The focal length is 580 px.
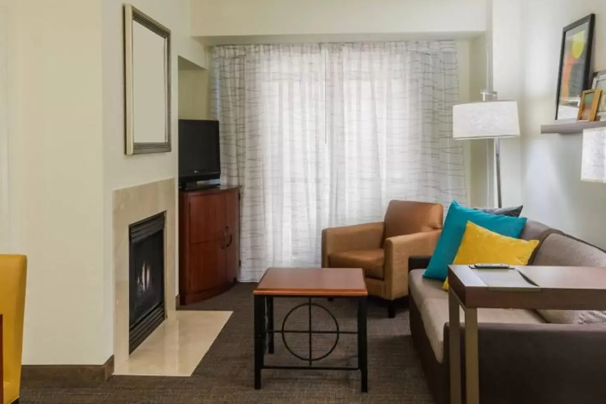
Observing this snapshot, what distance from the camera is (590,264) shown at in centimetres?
260

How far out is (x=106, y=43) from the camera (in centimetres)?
315

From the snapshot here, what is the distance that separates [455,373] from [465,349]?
139 mm

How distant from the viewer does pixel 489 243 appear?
3.25 metres

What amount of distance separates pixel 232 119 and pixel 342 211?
4.45 feet

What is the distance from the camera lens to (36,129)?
10.3 feet

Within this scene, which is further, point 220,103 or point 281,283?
point 220,103

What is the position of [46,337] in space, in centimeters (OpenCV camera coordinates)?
(-141, 73, 324)

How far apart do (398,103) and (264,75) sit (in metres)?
1.29

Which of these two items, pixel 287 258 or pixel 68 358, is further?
pixel 287 258

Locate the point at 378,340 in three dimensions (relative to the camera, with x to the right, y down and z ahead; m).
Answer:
(0.50, 0.91, 3.93)

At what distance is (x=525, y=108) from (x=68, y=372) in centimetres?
364

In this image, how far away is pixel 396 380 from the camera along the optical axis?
10.6 ft

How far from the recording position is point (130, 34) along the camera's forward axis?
3423 millimetres

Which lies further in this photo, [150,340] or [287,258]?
[287,258]

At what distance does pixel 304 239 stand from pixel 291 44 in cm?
185

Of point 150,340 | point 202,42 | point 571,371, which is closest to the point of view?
point 571,371

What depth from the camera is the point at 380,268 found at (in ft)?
14.9

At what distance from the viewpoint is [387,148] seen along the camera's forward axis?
5.39 m

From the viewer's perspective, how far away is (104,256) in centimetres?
324

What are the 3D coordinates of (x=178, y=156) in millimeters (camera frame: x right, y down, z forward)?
(-1007, -386, 4665)

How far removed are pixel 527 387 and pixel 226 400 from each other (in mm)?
1459

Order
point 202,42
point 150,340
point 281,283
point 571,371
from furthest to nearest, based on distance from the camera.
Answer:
1. point 202,42
2. point 150,340
3. point 281,283
4. point 571,371
